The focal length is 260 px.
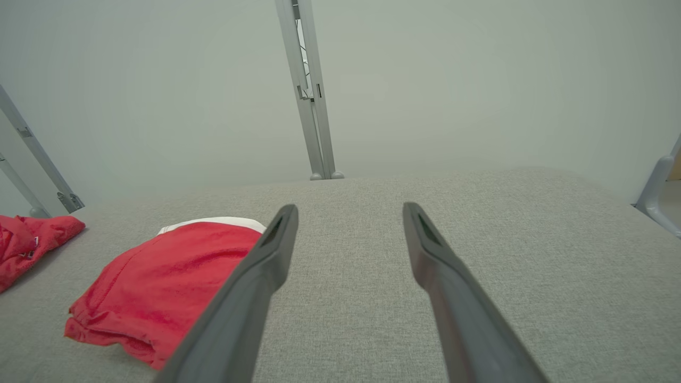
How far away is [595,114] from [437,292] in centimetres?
87.3

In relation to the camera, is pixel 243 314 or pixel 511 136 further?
pixel 511 136

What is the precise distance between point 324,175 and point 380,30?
420 mm

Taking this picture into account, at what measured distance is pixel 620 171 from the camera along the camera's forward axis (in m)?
0.71

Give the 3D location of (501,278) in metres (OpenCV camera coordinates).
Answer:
(0.165, 0.090, 0.268)

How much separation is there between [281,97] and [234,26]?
19.7 cm

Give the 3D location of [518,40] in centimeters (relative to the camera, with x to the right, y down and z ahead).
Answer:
(40.7, -34.5, 59.0)

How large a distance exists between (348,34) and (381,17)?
0.273 feet

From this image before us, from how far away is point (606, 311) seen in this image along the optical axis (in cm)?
22.6

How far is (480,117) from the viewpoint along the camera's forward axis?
2.247 feet

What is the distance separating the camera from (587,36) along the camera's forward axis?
1.864ft

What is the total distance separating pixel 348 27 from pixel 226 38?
0.31 meters

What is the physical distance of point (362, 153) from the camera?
0.78 m

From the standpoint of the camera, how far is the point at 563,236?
31.0 cm

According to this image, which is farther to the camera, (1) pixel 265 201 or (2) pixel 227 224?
(1) pixel 265 201

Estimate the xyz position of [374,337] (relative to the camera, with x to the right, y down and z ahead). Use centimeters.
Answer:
(3.0, 13.1, 23.4)

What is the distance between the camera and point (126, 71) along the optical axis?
725 millimetres

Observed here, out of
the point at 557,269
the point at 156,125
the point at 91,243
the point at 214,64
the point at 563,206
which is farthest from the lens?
the point at 156,125

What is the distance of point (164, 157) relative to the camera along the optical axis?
0.86 metres

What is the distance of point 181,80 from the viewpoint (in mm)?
723

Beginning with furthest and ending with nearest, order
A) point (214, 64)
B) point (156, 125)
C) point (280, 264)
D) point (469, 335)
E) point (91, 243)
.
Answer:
point (156, 125) > point (214, 64) > point (91, 243) > point (280, 264) > point (469, 335)

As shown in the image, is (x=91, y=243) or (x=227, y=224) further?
(x=91, y=243)

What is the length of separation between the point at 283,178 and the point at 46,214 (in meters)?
0.92
